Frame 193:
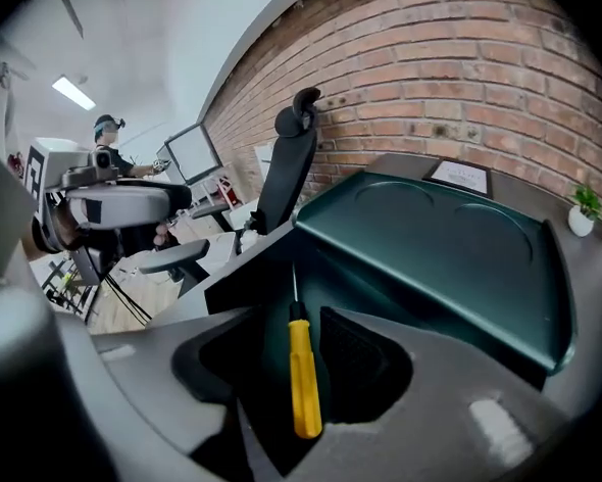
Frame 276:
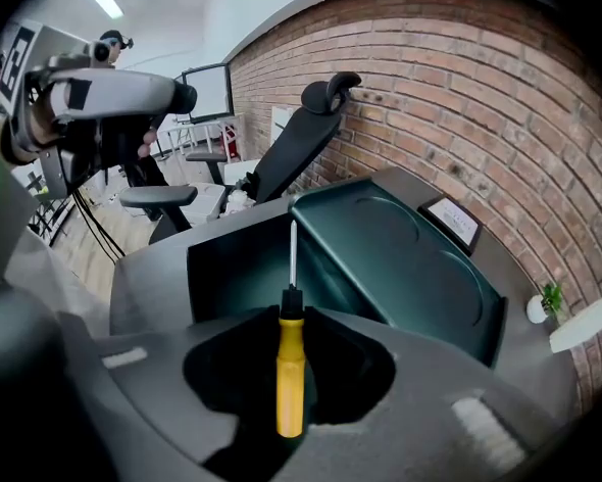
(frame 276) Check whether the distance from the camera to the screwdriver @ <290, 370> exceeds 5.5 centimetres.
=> Yep.
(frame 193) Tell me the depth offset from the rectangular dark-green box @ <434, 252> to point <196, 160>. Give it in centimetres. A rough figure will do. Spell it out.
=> Ninety-eight centimetres.
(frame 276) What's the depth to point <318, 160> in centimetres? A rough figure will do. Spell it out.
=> Eighty-one centimetres.
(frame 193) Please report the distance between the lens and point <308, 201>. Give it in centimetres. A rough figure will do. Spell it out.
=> Sixteen centimetres.
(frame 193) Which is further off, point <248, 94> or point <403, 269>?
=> Point <248, 94>.
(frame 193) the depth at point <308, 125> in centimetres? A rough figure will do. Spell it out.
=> Fifty-three centimetres.
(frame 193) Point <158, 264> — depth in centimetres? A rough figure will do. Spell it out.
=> Thirty-three centimetres.
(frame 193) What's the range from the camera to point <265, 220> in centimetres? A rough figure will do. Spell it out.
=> Seventy centimetres.
